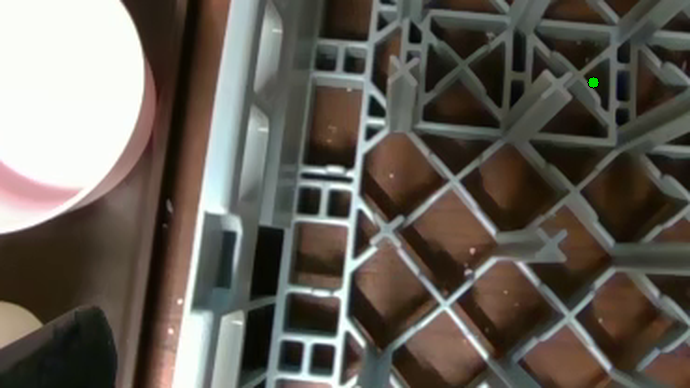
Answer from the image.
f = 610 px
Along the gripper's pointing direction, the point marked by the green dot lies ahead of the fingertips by 202 mm.
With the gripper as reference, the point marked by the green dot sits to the right.
